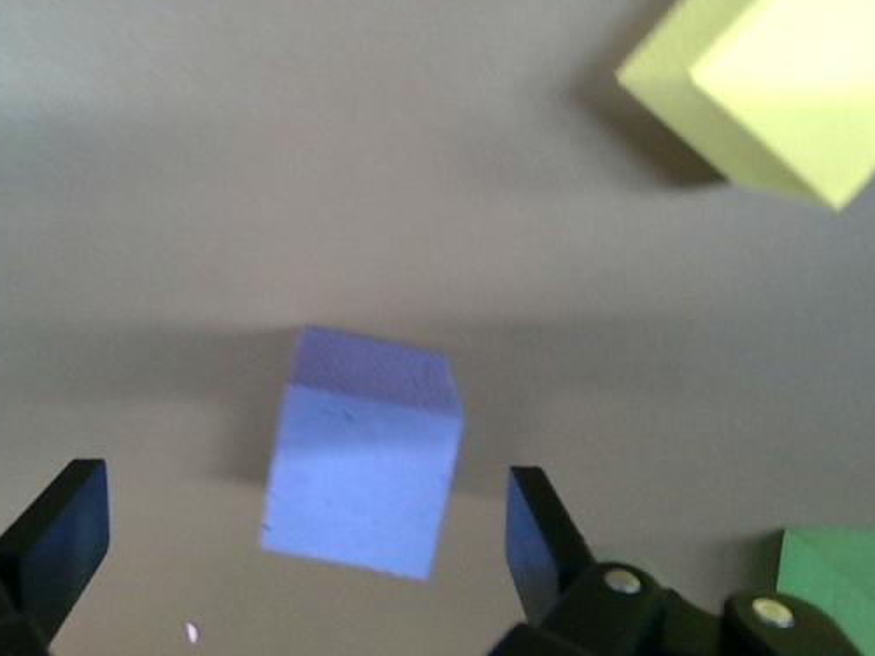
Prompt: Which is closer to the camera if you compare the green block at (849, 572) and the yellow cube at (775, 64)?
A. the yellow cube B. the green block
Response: A

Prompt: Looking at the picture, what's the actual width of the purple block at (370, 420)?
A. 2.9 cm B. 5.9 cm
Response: B

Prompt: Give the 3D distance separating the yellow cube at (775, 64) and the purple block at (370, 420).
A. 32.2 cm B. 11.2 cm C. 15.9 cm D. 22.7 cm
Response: C

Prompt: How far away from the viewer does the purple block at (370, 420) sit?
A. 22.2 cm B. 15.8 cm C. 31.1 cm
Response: A

